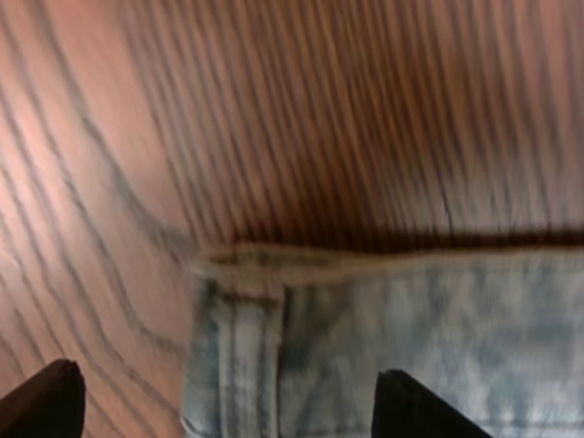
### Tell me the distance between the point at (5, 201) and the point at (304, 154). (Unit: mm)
74 millimetres

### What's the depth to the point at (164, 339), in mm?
Roughly 133 millimetres.

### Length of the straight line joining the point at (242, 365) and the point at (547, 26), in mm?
About 92 millimetres apart.

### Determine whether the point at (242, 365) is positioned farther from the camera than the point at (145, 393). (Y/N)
N

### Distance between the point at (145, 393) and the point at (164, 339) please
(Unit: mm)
Straight line: 17 millimetres.

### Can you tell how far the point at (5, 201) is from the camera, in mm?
Close to 124 millimetres.

